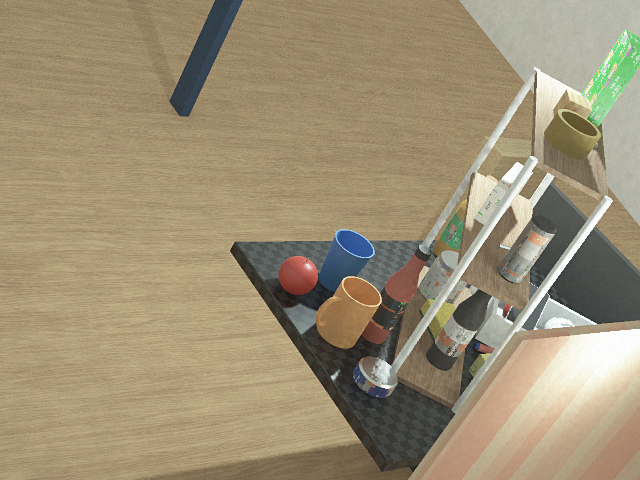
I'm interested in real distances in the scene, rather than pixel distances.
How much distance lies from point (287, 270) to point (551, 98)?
63.1 centimetres

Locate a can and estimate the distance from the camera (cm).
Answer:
[375,377], 219.5 cm

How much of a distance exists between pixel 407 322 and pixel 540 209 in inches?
26.32

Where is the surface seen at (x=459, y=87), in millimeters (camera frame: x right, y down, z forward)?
(709, -775, 5850)

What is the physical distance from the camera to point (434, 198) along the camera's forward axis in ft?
15.489

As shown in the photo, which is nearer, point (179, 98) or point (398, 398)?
point (398, 398)

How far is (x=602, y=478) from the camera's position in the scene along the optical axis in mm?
2518

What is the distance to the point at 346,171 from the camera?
179.36 inches

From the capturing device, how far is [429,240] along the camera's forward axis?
2627 millimetres

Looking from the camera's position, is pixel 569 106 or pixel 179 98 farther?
pixel 179 98

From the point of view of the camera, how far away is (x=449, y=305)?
98.40 inches

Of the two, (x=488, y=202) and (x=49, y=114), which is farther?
(x=49, y=114)

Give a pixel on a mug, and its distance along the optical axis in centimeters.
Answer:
[347,312], 223.7 centimeters

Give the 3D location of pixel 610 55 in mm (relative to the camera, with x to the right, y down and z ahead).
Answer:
(580, -368, 2297)

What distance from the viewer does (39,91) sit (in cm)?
398.5

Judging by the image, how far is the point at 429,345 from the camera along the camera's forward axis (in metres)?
2.413

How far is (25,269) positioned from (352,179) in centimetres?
165.4

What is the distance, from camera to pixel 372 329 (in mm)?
2332

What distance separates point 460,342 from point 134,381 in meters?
1.079
